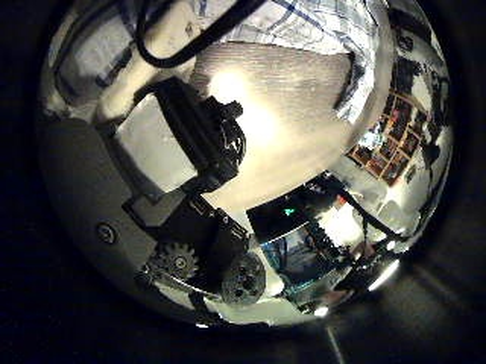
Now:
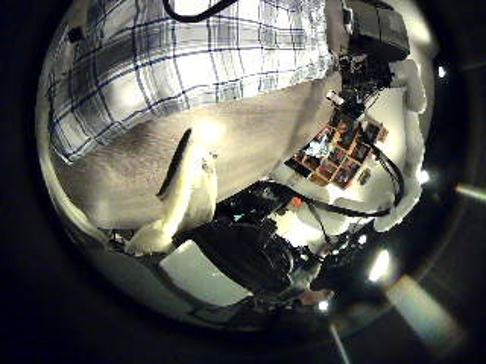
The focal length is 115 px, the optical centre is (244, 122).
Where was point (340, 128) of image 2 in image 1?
[393, 115]
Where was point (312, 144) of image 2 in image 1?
[366, 134]
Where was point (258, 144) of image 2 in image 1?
[333, 129]
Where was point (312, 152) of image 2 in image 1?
[365, 143]
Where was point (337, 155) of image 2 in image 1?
[389, 147]
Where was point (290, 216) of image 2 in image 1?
[334, 212]
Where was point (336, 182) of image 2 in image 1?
[384, 179]
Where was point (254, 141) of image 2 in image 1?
[330, 125]
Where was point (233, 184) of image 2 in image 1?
[300, 176]
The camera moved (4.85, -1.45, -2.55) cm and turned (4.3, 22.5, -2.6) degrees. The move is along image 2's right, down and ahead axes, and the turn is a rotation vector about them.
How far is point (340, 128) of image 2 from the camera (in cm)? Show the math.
Match in image 1: (393, 115)
Lens distortion: too large to triangulate
Depth ~ 172.4 cm
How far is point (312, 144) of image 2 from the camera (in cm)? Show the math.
Match in image 1: (366, 134)
Lens distortion: too large to triangulate
Depth ~ 146.9 cm
